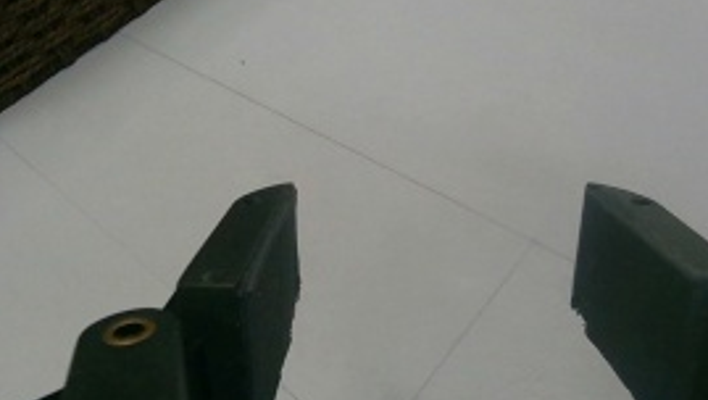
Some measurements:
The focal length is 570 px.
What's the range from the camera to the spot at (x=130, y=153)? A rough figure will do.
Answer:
28 cm
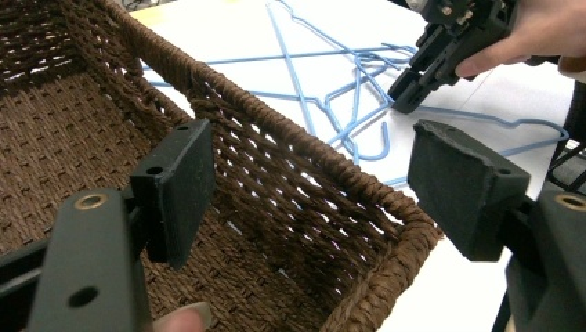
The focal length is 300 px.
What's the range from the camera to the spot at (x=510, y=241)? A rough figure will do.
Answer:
7 cm
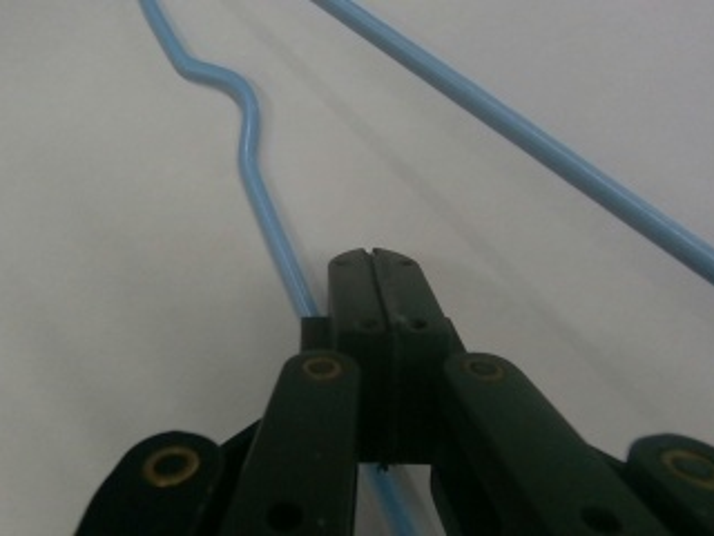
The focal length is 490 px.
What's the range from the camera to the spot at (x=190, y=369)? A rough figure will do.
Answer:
11 cm
